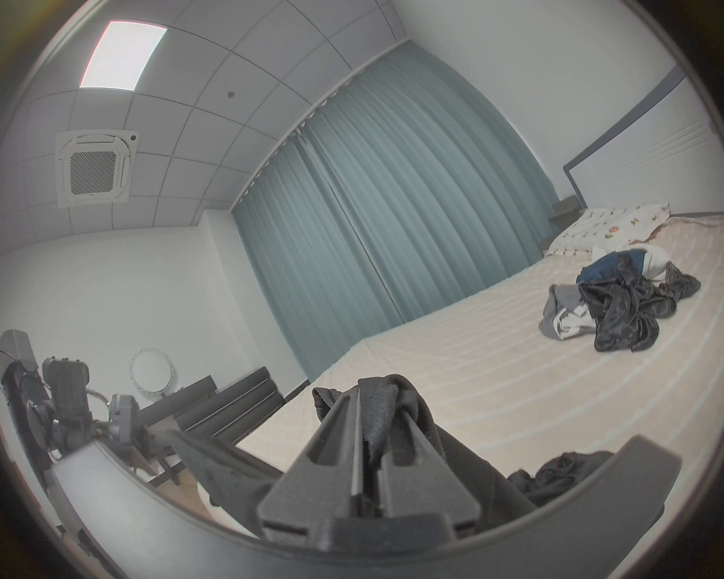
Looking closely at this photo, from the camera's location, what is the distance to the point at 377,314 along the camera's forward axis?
188.7 centimetres

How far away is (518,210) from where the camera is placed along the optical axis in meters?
1.206

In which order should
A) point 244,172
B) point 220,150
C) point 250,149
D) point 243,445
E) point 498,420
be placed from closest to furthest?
1. point 498,420
2. point 243,445
3. point 220,150
4. point 250,149
5. point 244,172

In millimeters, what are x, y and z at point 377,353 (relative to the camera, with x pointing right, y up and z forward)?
(91, -365, 1085)

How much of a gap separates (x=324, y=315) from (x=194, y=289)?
6.090ft

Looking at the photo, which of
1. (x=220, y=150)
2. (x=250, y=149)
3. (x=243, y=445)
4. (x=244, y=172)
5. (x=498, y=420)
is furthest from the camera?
(x=244, y=172)

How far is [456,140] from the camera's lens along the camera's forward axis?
1.278 m

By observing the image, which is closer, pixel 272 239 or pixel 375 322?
pixel 375 322

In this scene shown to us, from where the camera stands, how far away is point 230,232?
8.113 feet

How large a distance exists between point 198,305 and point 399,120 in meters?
3.128

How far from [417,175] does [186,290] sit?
299.8 cm

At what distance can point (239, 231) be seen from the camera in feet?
8.551

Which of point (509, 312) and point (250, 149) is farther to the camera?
point (250, 149)

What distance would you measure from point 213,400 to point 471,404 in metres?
2.270

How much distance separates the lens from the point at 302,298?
226.8 cm

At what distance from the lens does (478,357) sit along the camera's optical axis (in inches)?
20.45

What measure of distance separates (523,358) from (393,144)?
186.6 cm

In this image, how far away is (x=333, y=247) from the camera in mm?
1957

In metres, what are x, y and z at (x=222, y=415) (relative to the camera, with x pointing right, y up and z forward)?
(-1.403, -1.274, 1.499)

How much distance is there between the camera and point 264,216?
7.626 ft

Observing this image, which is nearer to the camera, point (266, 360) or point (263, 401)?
point (263, 401)

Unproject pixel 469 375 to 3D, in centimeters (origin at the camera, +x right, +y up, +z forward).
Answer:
(29.9, -23.5, 47.1)

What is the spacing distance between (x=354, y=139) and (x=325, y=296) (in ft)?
5.455
